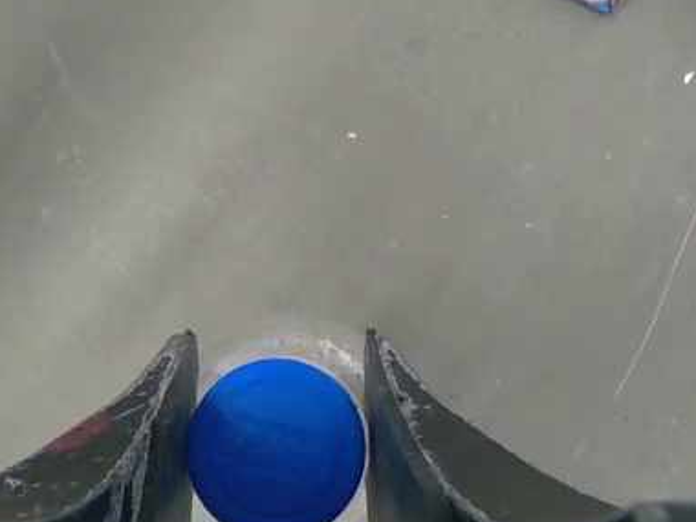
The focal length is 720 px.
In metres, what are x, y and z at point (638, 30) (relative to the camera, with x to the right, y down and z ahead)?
(0.139, -0.111, 0.350)

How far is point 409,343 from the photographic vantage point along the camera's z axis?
34.6cm

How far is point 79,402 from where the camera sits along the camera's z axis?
1.218 ft

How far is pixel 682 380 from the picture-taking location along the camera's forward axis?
323mm

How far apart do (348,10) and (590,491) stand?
263 millimetres

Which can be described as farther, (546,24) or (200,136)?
(200,136)

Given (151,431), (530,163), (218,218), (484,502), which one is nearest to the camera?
(484,502)

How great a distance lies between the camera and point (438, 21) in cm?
36.8

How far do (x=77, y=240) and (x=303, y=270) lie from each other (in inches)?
5.07

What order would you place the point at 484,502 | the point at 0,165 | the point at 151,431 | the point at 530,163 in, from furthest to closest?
the point at 0,165 → the point at 530,163 → the point at 151,431 → the point at 484,502

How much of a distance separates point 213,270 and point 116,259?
56mm

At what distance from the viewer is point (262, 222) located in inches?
14.50

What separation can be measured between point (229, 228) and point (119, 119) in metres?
0.092

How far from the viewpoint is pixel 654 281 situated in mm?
331

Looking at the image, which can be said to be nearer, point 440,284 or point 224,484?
point 224,484

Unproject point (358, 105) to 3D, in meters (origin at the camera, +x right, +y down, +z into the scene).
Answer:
(0.005, -0.080, 0.369)

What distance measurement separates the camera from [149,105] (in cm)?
39.0

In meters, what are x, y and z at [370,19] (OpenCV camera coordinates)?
(0.012, -0.126, 0.375)

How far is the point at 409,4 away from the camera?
37.2 cm

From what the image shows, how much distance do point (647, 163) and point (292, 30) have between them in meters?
0.191

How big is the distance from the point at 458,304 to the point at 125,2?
0.833 ft

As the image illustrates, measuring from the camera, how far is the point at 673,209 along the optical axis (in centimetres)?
33.5
